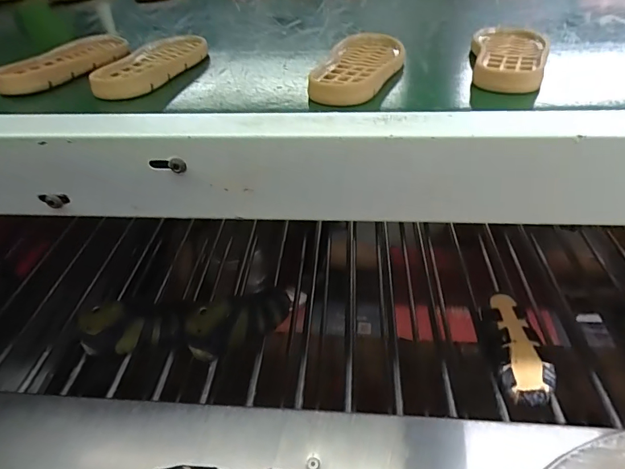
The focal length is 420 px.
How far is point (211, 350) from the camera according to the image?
601mm

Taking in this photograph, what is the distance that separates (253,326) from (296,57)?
372 mm

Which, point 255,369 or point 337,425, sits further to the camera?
point 255,369

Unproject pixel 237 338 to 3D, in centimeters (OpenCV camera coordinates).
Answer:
(-10.9, 15.1, 61.3)

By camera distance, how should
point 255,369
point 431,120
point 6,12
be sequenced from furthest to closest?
point 6,12 → point 255,369 → point 431,120

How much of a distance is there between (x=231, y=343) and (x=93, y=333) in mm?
197

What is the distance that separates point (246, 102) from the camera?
0.38 m

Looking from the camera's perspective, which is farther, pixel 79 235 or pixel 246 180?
pixel 79 235

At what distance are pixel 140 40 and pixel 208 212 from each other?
12.91 inches

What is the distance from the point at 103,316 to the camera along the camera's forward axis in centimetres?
60.6

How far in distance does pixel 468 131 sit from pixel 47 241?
93.1 centimetres

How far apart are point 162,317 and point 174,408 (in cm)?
15.2

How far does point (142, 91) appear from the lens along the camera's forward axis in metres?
0.41

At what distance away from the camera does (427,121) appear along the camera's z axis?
31.3cm

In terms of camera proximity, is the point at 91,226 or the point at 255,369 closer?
the point at 255,369

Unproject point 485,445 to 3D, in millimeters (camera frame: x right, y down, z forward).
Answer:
(403, 492, 983)

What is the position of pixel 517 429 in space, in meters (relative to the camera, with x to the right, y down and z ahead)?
(0.472, 0.449, 0.973)

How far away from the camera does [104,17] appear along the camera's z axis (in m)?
1.19

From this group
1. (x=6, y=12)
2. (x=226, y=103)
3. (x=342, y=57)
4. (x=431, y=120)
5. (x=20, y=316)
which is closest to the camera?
(x=431, y=120)

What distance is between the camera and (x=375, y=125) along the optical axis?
31.2 centimetres

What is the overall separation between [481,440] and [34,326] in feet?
3.20

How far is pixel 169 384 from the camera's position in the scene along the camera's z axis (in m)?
0.60

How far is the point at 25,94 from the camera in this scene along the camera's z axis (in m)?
0.41
